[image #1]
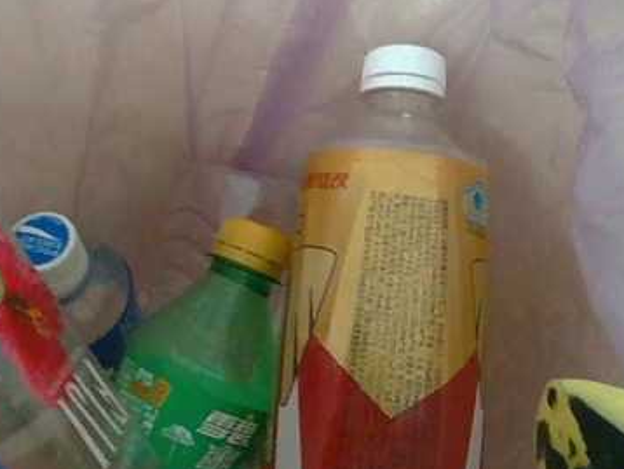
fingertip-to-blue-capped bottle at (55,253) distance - 7.5 inches
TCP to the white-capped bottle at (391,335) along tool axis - 3.6 inches
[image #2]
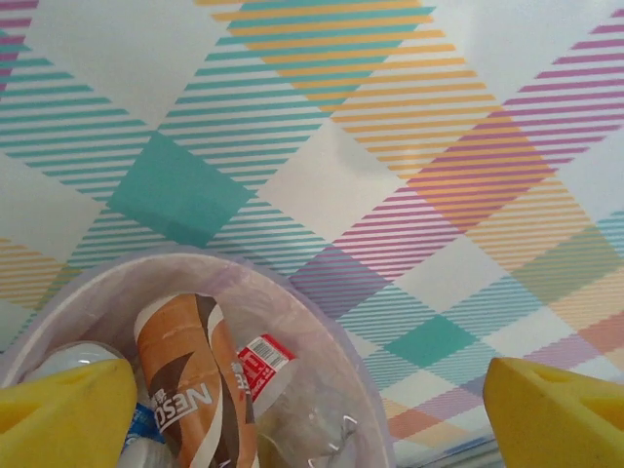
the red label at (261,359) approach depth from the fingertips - 6.2 inches
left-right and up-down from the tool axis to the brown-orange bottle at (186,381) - 2.8 inches left and 4.0 inches down
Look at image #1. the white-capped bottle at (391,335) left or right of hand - Right
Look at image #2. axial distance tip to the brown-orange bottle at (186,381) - 3.7 inches
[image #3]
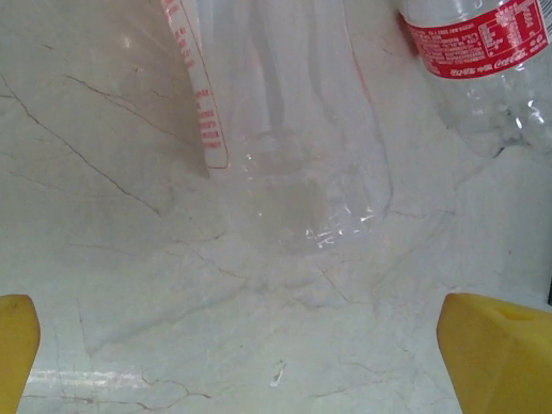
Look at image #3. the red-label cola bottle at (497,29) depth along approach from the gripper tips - 4.4 inches
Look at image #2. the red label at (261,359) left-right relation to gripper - Left
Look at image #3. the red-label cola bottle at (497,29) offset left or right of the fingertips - 4.3 inches right
